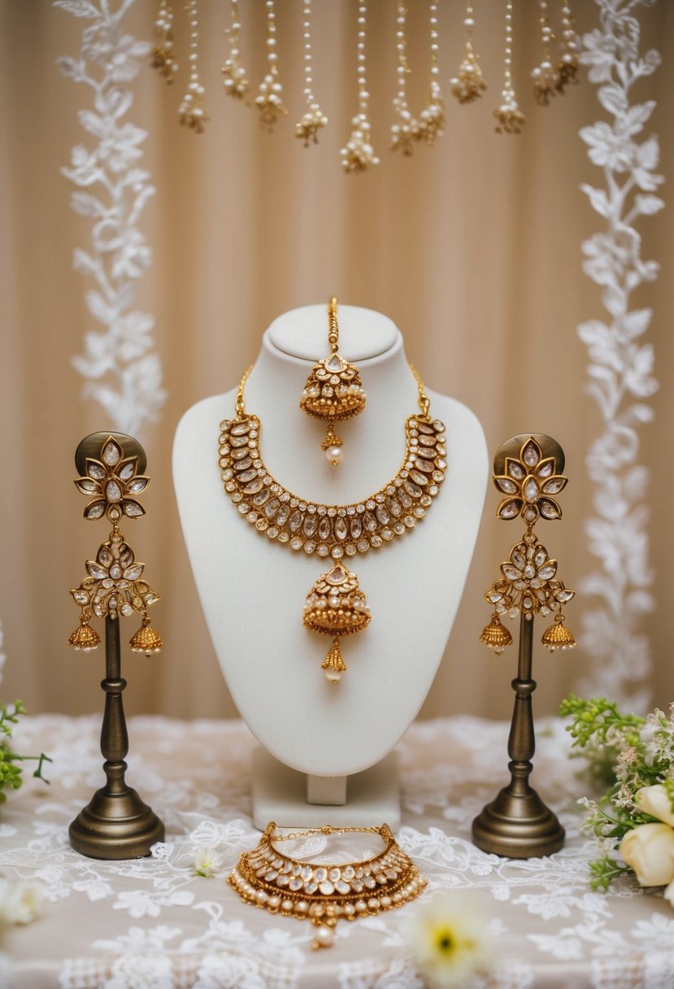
**In the real world, how wide is the white velvet display bust @ (284, 578)?
A: 0.654 meters
B: 0.156 meters
C: 0.320 meters**
B: 0.156 meters

**I'm about to grab the bronze earring stand @ (110, 601). How wide is it?
A: 0.049 meters
B: 0.022 meters**
A: 0.049 meters

**I'd like the real length of the white velvet display bust @ (284, 578), please.
A: 0.485 meters
B: 0.286 meters
C: 0.100 meters
D: 0.169 meters**
B: 0.286 meters

**What is the true 3D distance from the white velvet display bust @ (284, 578) to the bronze earring stand @ (110, 601)?
A: 0.051 meters
B: 0.184 meters
C: 0.349 meters
D: 0.097 meters**
D: 0.097 meters

